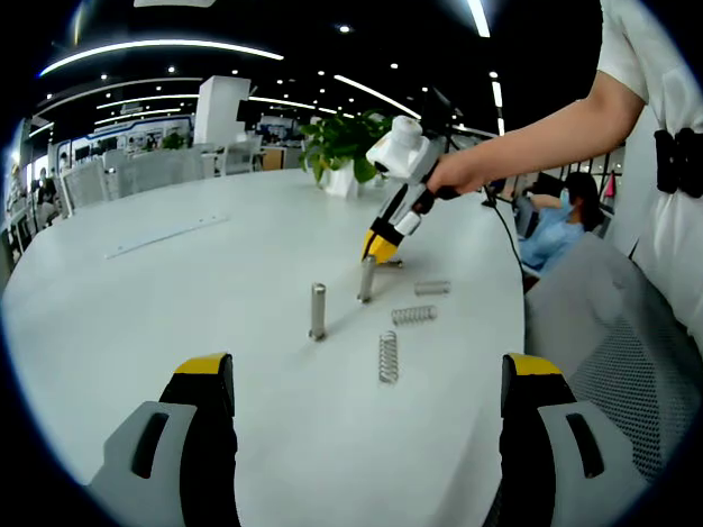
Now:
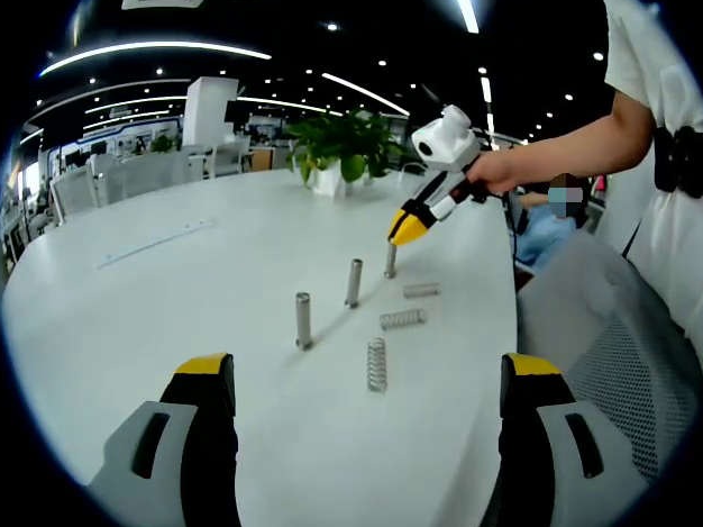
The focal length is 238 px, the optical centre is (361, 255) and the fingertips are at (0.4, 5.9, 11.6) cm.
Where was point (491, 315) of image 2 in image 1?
[497, 315]
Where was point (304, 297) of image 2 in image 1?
[320, 287]
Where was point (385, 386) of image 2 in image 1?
[396, 378]
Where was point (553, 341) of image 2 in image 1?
[559, 342]
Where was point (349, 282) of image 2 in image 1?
[363, 277]
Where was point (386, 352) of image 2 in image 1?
[398, 345]
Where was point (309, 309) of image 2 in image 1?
[324, 300]
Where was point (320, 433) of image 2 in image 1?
[329, 423]
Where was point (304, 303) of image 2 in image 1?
[320, 294]
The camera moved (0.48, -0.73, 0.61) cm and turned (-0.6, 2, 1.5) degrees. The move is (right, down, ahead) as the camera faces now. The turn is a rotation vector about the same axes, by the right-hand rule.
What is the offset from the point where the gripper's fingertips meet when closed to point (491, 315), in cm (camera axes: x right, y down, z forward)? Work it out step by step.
In image 1: (497, 315)
Lens distortion: too large to triangulate
Depth by eye ≈ 28.4 cm
Right of the camera ≈ 17.8 cm
Down from the camera ≈ 8.1 cm
From the fingertips = (right, down, depth) − fingertips = (17.8, 8.1, 28.4) − (0.4, 5.9, 11.6) = (17.4, 2.2, 16.8) cm
Is that point where the fingertips would close? no
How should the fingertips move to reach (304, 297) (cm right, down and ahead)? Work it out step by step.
In image 1: (320, 287)
Lens distortion: small
Corrected for the turn = (320, 287) rotated by (0.6, -2, -1.5) degrees = (312, 286)
Disparity in y = 286 − 297 = -11 px
Pixels from centre = 286 − 255 = 31 px
Depth = (focal length × move down − pixels from centre × move ahead) ÷ disparity = (238 × (-0.73) − 31 × 0.61) ÷ (-11) = (-173.74 − 18.91) ÷ (-11) = -192.65 ÷ (-11) = 17.5 cm
Right of the camera = (x − centre x) × depth ÷ focal length = (304 − 361) × 17.5 ÷ 238 = -4.2 cm
Down from the camera = (y − centre y) × depth ÷ focal length = (297 − 255) × 17.5 ÷ 238 = 3.1 cm
From the fingertips = (right, down, depth) − fingertips = (-4.2, 3.1, 17.5) − (0.4, 5.9, 11.6) = (-4.6, -2.8, 5.9) cm
Is that point where the fingertips would close? no
